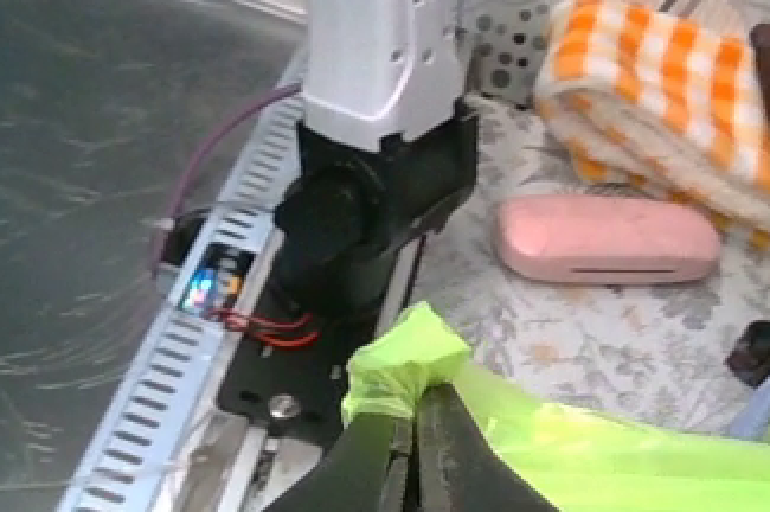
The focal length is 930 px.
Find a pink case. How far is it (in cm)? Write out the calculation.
Location: (605, 240)
Opposite edges: (608, 197), (608, 283)
Size in pixels = 283 − 197 = 86 px
True size ≈ 5.9 cm
Distance = focal length × true size / size in pixels = 930 × 5.9 / 86 = 63.8 cm
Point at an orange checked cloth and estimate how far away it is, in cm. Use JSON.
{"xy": [647, 93], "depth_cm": 64.0}
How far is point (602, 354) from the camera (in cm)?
60.1
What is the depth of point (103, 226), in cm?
55.6
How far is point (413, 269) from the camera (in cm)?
59.4
